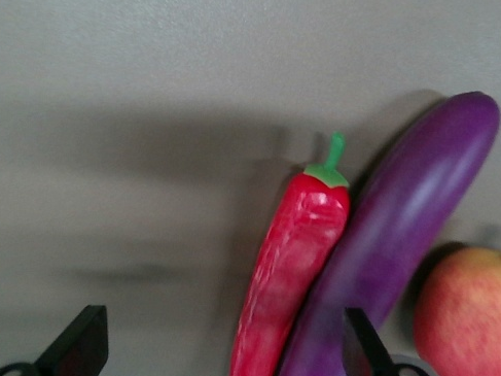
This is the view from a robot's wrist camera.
Coming at the eggplant from the same side as the chili pepper seen at (308, 223): is that the left or right in the camera image? Answer: Left.
When swapping the chili pepper seen at (308, 223) and the eggplant, which object travels toward the left of the frame: the chili pepper seen at (308, 223) or the eggplant? Answer: The eggplant.
